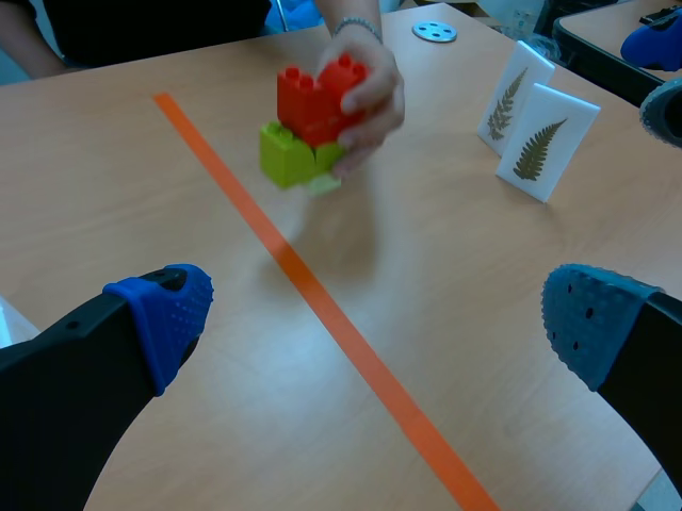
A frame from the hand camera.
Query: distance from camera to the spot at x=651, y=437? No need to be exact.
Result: About 8 centimeters.
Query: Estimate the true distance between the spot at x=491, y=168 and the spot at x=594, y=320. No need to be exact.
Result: About 40 centimeters.
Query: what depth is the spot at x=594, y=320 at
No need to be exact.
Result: About 9 centimeters.
